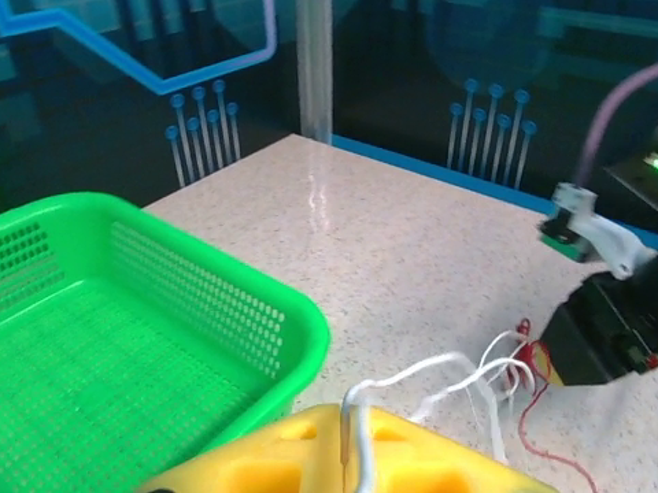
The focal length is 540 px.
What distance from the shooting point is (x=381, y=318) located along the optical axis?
0.540 metres

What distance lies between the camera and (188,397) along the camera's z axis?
458 mm

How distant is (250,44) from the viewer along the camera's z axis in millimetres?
778

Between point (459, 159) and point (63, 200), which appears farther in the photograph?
point (459, 159)

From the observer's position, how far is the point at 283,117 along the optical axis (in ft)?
2.920

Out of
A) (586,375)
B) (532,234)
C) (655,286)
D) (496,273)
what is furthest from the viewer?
(532,234)

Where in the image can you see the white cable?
[422, 366]

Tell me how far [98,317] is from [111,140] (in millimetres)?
236

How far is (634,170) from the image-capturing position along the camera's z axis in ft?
0.957

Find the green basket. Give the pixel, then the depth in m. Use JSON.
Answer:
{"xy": [222, 303], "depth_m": 0.471}

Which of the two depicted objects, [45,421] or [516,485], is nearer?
[516,485]

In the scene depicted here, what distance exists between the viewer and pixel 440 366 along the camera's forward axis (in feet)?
1.601

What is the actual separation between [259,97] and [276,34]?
9.8 cm

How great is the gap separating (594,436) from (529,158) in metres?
0.418

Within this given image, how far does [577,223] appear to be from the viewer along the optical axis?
368mm

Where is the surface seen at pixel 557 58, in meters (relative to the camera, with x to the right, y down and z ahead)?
(0.283, -0.233, 0.649)

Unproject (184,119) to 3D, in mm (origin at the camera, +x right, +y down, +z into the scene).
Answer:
(-198, -174, 733)

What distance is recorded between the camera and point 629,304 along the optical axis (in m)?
0.330

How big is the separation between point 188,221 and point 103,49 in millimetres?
225
